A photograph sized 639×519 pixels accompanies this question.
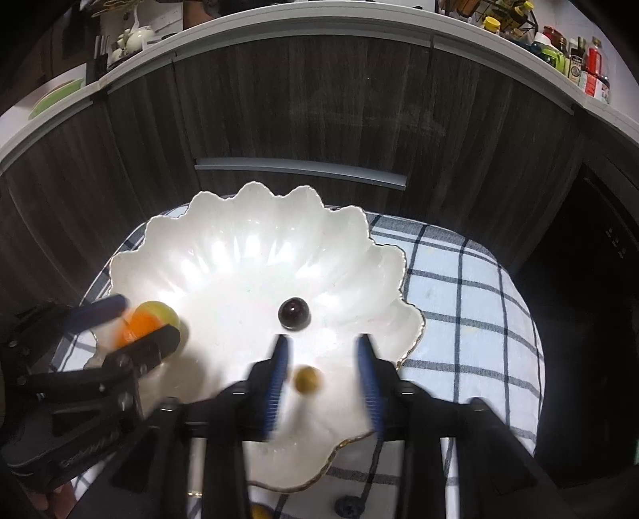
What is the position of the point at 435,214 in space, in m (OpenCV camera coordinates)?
(0.283, -0.152, 0.561)

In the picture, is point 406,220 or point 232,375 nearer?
point 232,375

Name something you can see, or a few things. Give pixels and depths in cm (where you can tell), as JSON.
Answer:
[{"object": "mandarin", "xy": [137, 326], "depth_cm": 15.8}, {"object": "small tan fruit", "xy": [306, 380], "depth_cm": 18.6}, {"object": "blueberry", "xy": [350, 507]}, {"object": "dark appliance", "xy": [591, 287]}, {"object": "dark grape", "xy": [294, 314], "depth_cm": 20.5}]

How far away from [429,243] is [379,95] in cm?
32.7

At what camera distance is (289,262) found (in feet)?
0.86

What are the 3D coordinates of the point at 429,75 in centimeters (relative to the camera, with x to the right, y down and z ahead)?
(20.1, -37.7, 31.7)

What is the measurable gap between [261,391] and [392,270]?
0.15 m

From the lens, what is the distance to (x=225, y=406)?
0.07 m

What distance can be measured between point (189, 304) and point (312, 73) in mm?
472

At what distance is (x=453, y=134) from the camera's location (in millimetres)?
396

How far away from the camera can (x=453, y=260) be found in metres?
0.28

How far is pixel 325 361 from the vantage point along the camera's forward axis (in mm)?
198

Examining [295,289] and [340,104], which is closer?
[295,289]

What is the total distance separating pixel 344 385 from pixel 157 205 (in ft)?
3.12

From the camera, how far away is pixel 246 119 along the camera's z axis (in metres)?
0.48

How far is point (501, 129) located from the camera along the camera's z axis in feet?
1.12

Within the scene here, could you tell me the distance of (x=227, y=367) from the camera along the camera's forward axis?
192 mm

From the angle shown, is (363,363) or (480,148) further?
(480,148)
